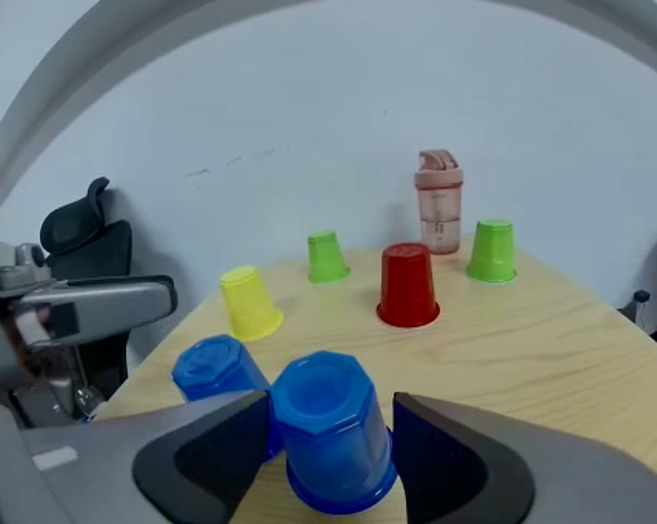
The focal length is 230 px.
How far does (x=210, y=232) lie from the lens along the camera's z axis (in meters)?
0.565

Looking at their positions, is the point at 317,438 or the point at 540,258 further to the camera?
the point at 540,258

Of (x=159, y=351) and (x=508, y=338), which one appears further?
(x=159, y=351)

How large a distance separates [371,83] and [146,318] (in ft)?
1.844

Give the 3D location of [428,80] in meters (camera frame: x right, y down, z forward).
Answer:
(0.216, -0.400, 0.419)

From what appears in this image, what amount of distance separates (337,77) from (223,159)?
0.315m

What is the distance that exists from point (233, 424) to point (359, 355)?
15.5cm

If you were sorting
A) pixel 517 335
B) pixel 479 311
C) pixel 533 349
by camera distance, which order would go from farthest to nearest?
pixel 479 311, pixel 517 335, pixel 533 349

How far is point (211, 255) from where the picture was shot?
58.6 cm

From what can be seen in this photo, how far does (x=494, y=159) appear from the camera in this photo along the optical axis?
458 millimetres

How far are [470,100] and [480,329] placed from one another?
1.680 ft

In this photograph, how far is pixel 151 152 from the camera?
504 millimetres

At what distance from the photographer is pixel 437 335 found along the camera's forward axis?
0.211 metres

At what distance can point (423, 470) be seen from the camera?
0.065 metres

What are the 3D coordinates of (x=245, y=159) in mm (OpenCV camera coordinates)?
(-191, -242, 503)

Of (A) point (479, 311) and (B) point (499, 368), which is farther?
(A) point (479, 311)

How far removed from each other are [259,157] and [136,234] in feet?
1.483

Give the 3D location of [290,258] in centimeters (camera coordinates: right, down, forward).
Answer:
(-9.6, -0.8, 57.3)

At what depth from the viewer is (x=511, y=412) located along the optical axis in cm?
11.8

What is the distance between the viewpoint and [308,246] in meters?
0.376

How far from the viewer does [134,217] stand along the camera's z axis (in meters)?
0.563

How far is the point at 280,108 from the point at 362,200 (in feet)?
0.905

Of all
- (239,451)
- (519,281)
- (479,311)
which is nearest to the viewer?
(239,451)
